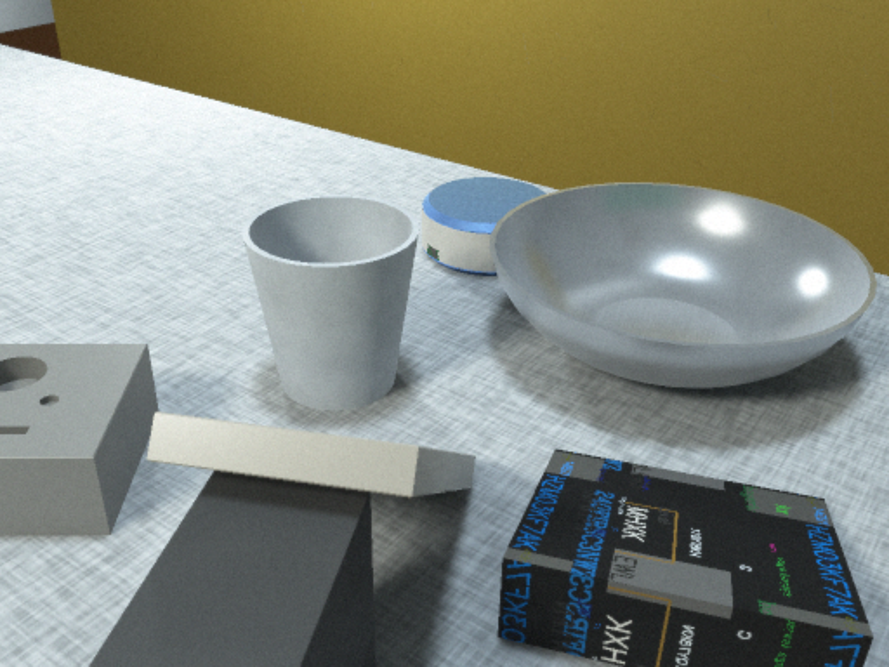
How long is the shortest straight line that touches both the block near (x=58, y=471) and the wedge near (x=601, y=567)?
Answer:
16.0 centimetres.
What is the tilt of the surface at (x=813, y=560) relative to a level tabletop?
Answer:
18 degrees.
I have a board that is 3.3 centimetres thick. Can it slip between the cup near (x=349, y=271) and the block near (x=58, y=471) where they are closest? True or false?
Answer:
True.
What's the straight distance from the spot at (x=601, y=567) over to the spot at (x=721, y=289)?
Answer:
27.8 centimetres.
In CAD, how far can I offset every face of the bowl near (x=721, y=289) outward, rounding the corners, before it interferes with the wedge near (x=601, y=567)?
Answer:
4.2 centimetres.
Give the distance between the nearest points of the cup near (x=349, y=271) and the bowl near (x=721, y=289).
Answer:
4.5 centimetres.
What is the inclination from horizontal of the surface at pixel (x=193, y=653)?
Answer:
0 degrees.
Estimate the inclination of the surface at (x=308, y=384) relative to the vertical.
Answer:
9 degrees.
